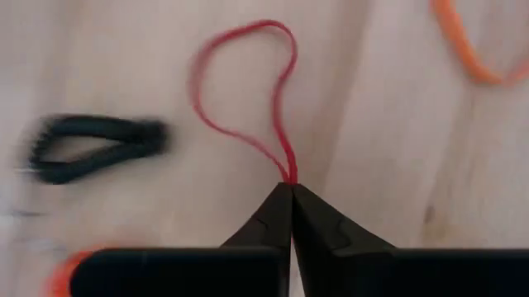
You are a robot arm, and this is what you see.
Q1. Need the black coil's length.
A1. 6.0 centimeters.

Q2. For my lab report, what is the width of the black coil?
A2. 2.5 centimeters.

